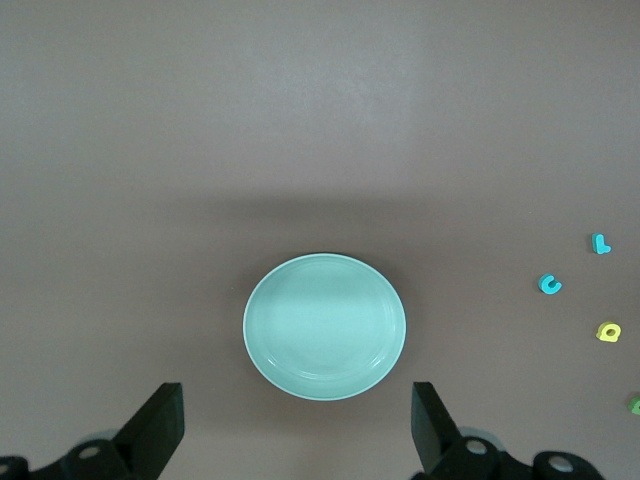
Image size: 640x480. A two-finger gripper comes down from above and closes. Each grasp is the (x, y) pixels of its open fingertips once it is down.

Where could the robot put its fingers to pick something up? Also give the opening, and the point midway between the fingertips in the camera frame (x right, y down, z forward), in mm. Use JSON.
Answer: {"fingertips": [[316, 242], [317, 268]], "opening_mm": 32, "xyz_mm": [-7, 14, 468]}

